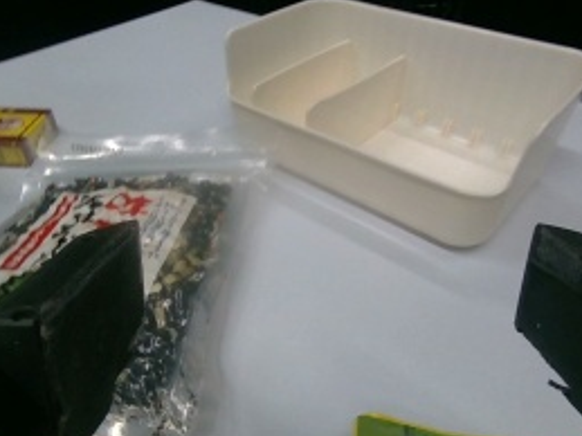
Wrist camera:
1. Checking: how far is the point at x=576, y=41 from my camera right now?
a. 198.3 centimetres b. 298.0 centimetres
a.
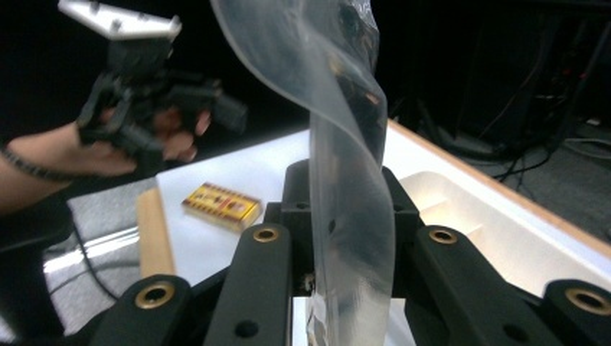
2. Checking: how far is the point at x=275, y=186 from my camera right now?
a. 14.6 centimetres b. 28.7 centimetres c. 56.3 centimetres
c.
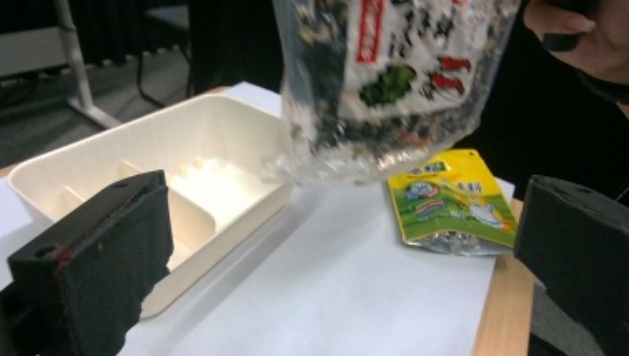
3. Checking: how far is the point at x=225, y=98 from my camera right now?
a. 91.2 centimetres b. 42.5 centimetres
b.
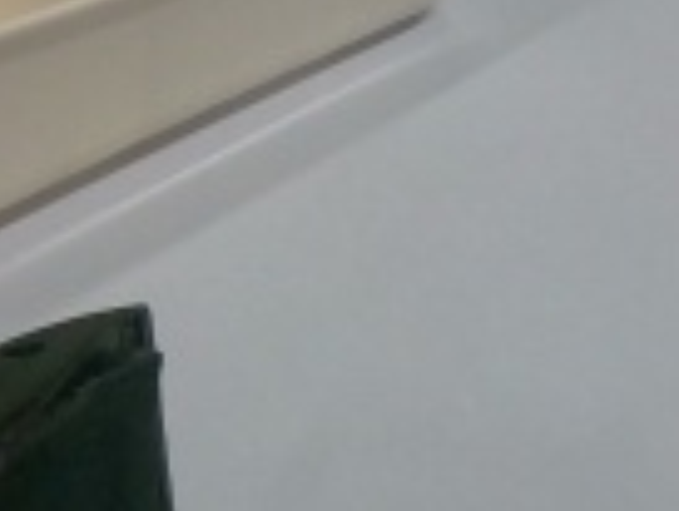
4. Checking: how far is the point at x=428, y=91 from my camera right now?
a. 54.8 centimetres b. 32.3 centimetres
b.
